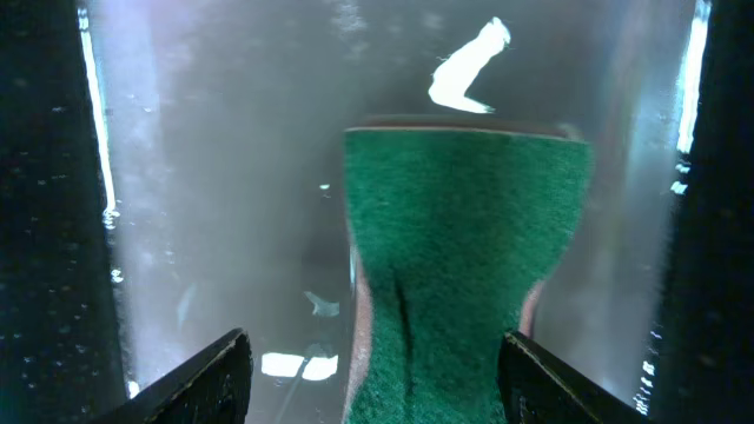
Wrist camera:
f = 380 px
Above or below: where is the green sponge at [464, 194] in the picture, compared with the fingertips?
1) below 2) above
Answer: 2)
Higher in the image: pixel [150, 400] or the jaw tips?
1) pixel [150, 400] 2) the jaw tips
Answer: 2)
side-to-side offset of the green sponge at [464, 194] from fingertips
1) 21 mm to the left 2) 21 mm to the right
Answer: 2)
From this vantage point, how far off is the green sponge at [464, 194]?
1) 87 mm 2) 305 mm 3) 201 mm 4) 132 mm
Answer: 1)
